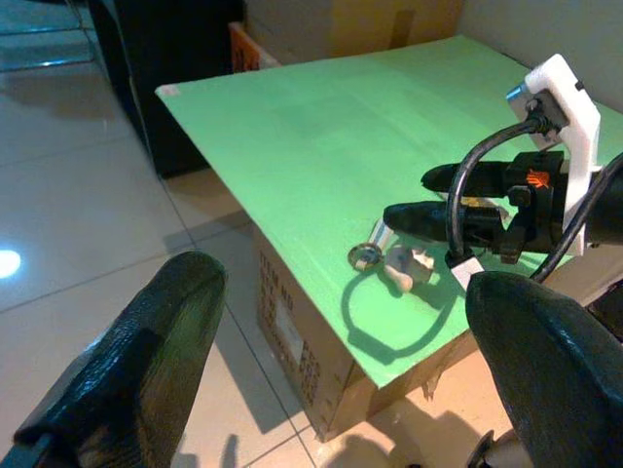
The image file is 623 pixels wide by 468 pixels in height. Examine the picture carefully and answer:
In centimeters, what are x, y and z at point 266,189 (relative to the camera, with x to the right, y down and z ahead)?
(-4.6, -4.3, 36.9)

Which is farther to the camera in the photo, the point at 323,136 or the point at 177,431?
the point at 323,136

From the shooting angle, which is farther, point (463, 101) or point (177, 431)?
point (463, 101)

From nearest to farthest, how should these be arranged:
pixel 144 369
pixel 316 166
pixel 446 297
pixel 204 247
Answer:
pixel 144 369, pixel 446 297, pixel 316 166, pixel 204 247

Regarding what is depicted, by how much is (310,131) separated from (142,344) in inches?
15.96

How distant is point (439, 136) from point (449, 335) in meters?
0.258

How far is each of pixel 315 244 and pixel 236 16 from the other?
2.610 ft

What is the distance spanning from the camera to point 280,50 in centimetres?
79.3

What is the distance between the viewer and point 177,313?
73mm

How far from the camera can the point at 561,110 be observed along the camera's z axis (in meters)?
0.194

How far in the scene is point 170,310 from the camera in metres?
0.072

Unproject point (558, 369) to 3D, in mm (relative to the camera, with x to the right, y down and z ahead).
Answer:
(42, 23, 69)

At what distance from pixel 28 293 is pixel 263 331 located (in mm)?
521

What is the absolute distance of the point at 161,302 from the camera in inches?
2.85

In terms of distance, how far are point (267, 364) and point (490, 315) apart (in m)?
0.798

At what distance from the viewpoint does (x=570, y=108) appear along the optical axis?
19.1 centimetres

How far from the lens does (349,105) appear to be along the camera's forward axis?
0.493 m

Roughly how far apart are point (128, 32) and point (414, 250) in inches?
32.32

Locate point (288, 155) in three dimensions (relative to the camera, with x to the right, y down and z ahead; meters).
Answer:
(-0.028, -0.082, 0.410)

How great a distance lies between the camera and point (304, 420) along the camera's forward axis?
0.778 meters

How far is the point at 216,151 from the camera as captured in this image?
0.405 metres

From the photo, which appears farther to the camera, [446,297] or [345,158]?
[345,158]

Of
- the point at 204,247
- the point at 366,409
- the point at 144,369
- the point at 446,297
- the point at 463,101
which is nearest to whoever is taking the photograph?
the point at 144,369
